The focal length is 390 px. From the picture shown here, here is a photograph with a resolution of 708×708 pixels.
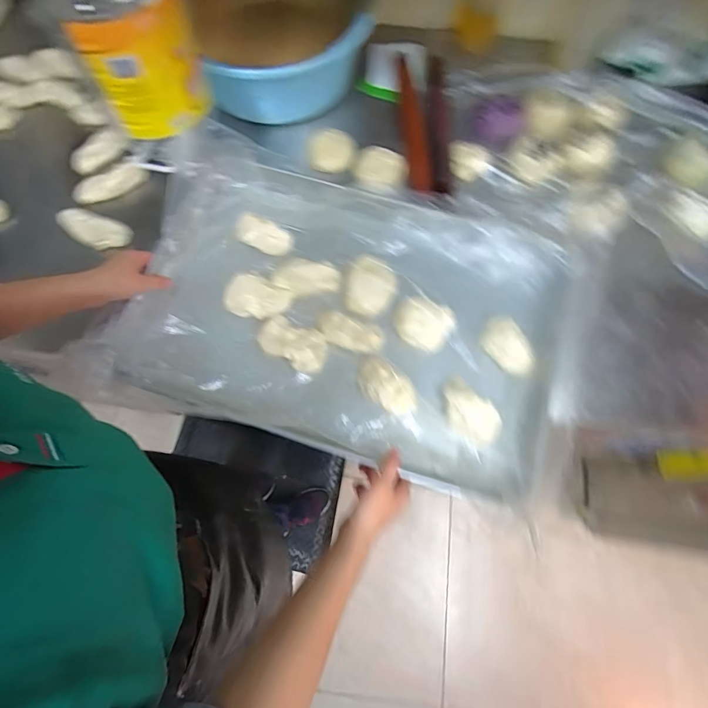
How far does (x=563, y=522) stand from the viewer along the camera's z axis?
1314mm

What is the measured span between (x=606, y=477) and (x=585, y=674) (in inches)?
25.61

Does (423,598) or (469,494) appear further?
(423,598)

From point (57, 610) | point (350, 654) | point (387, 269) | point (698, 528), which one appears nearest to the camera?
point (57, 610)

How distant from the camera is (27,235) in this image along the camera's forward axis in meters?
0.830

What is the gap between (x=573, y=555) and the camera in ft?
4.171

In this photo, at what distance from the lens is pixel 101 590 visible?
0.686 ft

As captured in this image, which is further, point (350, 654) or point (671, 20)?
point (350, 654)

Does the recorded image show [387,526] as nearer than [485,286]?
No

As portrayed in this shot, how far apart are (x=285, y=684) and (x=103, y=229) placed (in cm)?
67.7

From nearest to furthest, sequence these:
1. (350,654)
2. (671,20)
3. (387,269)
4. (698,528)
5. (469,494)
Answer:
(469,494), (387,269), (671,20), (698,528), (350,654)

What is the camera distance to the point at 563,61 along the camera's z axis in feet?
2.998

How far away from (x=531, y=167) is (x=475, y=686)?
1435 millimetres

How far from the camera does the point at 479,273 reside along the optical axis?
0.597 metres

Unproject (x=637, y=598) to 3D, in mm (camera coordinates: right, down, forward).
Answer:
(874, 755, 1199)

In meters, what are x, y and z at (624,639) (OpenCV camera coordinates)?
(0.821, 0.867, 1.180)

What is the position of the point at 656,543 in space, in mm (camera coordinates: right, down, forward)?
(753, 473, 967)

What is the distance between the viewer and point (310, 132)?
2.362 ft

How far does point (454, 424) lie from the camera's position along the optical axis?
52.6cm

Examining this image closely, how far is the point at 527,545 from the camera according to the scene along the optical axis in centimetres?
125.6

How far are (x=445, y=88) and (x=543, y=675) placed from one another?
1607 mm

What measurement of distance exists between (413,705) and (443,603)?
30.8cm

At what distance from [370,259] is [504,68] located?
509mm
